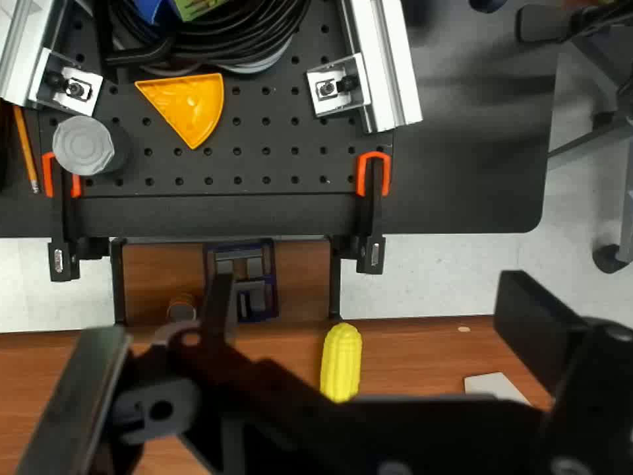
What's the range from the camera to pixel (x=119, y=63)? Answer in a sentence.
The range from the camera to pixel (x=119, y=63) is 373 mm.

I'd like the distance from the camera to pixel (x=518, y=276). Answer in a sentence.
The camera sees pixel (x=518, y=276) at a depth of 156 mm.

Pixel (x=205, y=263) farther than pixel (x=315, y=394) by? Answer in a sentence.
Along the optical axis, pixel (x=205, y=263) is offset behind pixel (x=315, y=394) by 1002 mm.

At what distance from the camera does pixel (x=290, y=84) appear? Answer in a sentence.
The distance from the camera to pixel (x=290, y=84) is 418 mm.

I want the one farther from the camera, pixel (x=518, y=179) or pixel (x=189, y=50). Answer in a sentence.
Between pixel (x=518, y=179) and pixel (x=189, y=50), the one lying at greater depth is pixel (x=518, y=179).

